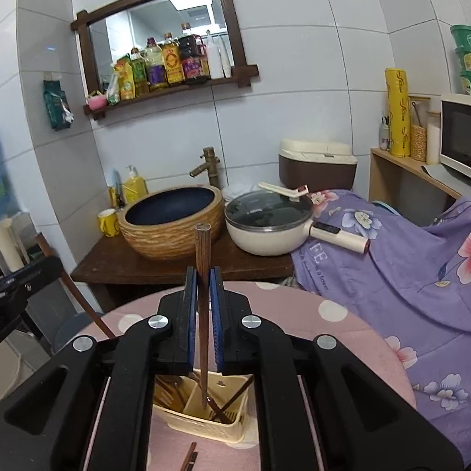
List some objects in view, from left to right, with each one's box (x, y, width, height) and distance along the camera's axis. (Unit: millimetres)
1. yellow mug: [98, 208, 22, 29]; 1030 mm
2. yellow soap bottle: [123, 165, 25, 40]; 1063 mm
3. bronze faucet: [190, 147, 31, 42]; 957 mm

